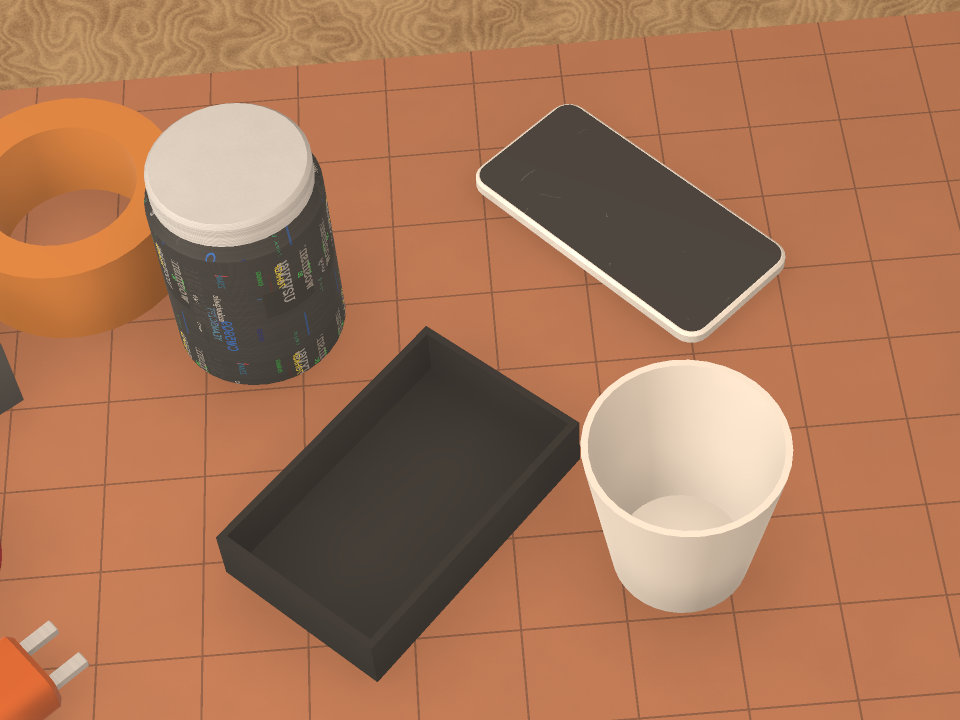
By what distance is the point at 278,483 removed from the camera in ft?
3.04

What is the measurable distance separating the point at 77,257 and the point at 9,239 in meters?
0.04

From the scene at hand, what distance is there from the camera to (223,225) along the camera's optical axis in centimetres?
89.8

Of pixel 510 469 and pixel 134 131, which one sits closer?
pixel 510 469

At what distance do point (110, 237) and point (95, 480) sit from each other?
0.12 m

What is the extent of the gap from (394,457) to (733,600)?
17.1cm

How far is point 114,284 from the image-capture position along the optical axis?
1.00 meters

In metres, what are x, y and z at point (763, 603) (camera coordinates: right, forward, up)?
(0.125, 0.913, -0.108)

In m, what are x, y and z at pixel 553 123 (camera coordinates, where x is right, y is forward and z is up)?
(0.038, 1.073, 0.123)

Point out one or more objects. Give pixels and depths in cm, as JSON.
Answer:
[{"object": "cup", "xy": [685, 478], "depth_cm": 93.4}, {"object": "tray", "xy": [400, 501], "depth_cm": 95.0}]

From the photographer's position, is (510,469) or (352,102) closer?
(510,469)

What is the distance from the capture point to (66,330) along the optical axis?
3.323 feet

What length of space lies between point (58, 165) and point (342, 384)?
196 millimetres

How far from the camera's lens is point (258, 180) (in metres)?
0.91

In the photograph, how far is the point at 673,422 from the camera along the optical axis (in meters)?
0.91

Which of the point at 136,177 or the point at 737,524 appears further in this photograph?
the point at 136,177

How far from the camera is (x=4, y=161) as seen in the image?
1.03 meters

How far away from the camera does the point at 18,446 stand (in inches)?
38.65
